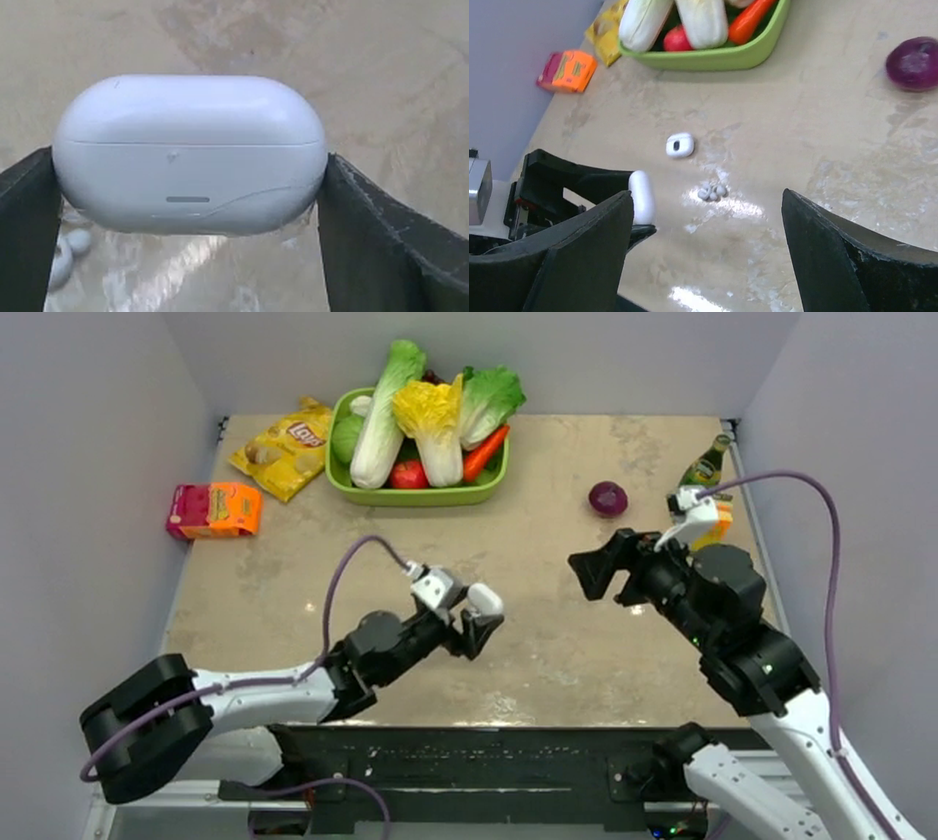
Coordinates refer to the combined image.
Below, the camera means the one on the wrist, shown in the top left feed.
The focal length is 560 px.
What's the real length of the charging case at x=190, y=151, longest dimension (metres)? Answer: Estimated 0.066 meters.
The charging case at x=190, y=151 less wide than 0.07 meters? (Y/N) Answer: Y
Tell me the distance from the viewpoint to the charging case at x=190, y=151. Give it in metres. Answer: Roughly 0.129 meters.
